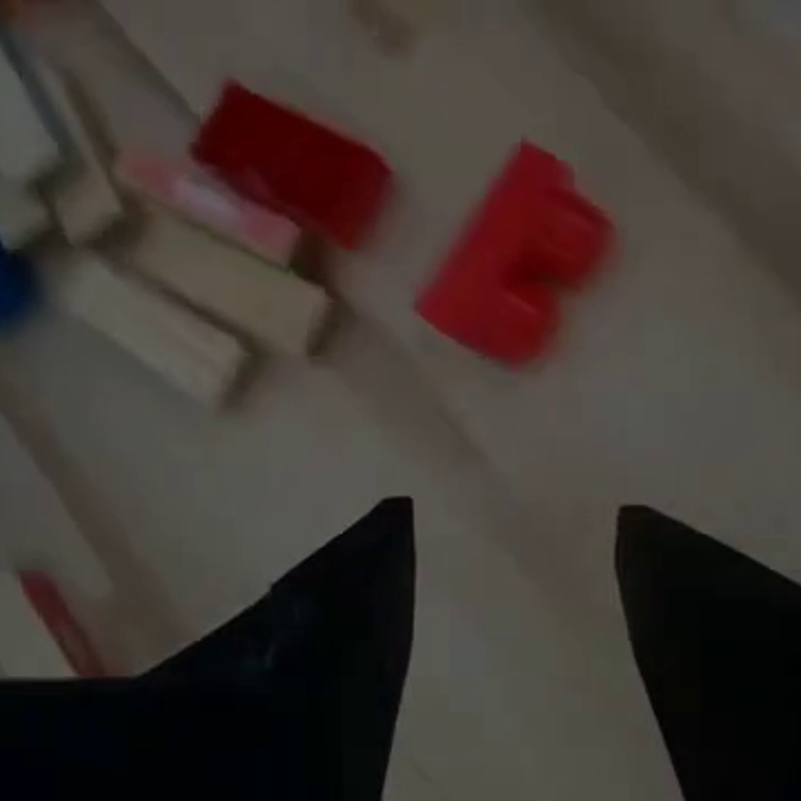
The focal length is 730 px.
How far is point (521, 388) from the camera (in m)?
0.242
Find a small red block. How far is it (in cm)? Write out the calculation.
Location: (530, 248)
Edge pixels: (467, 345), (573, 183)
Span in the image = sqrt((573 - 467)**2 + (345 - 183)**2) = 194 px
Physical span ~ 6.0 cm
Depth = focal length * physical span / span in the image = 730 * 6.0 / 194 = 22.6 cm
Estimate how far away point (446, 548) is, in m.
0.242
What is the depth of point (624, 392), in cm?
23.6
